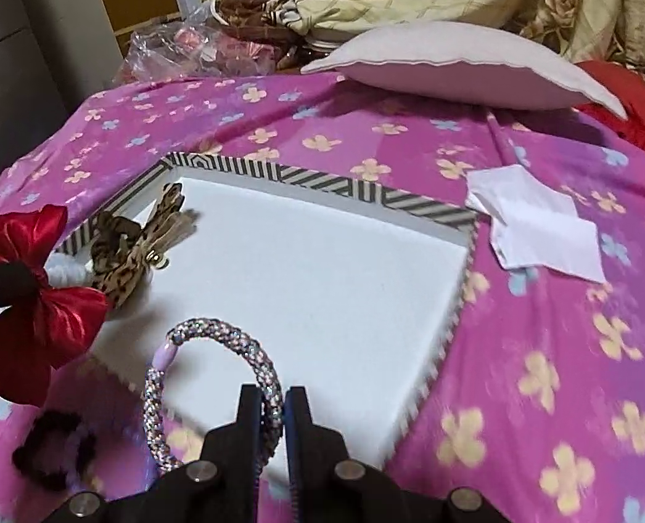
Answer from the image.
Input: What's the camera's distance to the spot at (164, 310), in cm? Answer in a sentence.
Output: The distance between the camera and the spot at (164, 310) comes out to 27.2 cm.
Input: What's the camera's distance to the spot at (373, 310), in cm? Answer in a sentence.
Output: The distance between the camera and the spot at (373, 310) comes out to 25.8 cm.
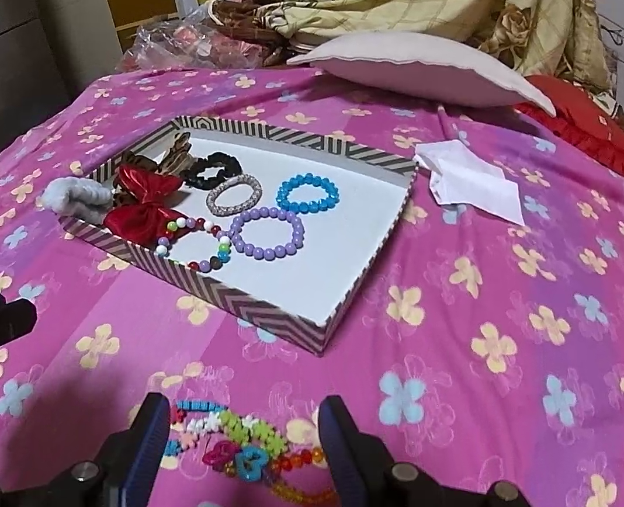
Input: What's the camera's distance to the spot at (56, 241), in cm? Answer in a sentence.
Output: The distance between the camera and the spot at (56, 241) comes out to 32.7 cm.
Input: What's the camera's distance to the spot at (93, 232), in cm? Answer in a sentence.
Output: The distance between the camera and the spot at (93, 232) comes out to 29.0 cm.
